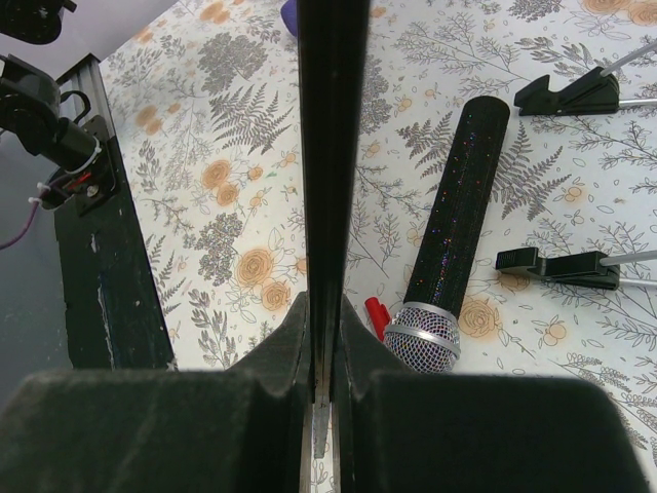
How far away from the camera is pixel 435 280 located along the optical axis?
0.269 meters

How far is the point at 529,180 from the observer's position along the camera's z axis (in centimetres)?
31.8

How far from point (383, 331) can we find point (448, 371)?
5.9 cm

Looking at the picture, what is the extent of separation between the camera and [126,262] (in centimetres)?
46.5

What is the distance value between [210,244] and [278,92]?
0.684 ft

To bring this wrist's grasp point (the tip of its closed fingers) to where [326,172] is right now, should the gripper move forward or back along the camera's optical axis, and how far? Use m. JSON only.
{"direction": "back", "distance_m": 0.089}

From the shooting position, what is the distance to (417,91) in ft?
1.328

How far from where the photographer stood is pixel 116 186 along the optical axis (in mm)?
538

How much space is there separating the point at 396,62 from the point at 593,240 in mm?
276

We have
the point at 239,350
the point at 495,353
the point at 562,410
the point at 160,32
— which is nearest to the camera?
the point at 562,410

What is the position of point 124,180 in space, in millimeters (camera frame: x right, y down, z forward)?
(-275, -96, 541)

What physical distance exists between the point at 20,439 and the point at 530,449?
4.0cm

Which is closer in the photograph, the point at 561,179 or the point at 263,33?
the point at 561,179

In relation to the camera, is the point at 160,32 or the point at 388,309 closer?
the point at 388,309

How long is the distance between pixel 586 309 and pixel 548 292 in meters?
0.025

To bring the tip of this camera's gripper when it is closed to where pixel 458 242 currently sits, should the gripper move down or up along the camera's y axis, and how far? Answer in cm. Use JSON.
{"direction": "up", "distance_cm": 2.5}

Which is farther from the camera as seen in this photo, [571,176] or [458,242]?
[571,176]

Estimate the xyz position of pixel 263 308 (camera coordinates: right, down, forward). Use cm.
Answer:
(-5.9, 5.2, 36.3)

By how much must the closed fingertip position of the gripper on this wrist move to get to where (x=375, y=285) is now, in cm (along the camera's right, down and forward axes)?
(3.9, 0.9, 18.1)

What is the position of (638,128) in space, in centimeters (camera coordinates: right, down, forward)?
(23.5, -9.3, 30.2)

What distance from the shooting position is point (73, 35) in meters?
0.729

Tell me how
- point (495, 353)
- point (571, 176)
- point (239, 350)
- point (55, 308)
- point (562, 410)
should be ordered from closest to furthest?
point (562, 410)
point (495, 353)
point (571, 176)
point (239, 350)
point (55, 308)

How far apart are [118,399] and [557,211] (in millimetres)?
328

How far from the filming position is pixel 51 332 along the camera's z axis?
0.463 metres

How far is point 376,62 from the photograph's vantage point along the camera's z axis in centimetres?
44.7

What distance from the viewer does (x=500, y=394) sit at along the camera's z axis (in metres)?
0.034

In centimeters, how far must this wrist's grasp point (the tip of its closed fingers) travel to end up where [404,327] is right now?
12.2
